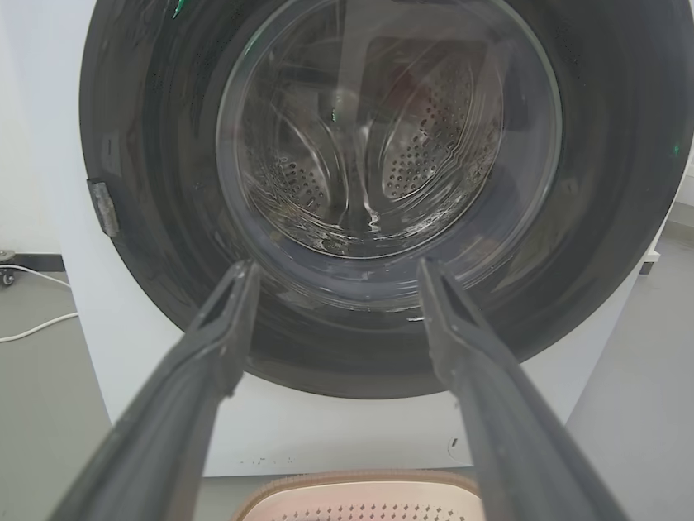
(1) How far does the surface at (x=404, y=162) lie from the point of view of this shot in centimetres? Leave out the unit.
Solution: 42.3
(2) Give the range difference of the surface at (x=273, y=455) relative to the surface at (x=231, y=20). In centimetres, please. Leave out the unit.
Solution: 27.1
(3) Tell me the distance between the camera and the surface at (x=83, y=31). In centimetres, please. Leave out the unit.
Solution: 29.2
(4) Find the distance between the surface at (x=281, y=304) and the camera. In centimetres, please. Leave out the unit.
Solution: 40.4
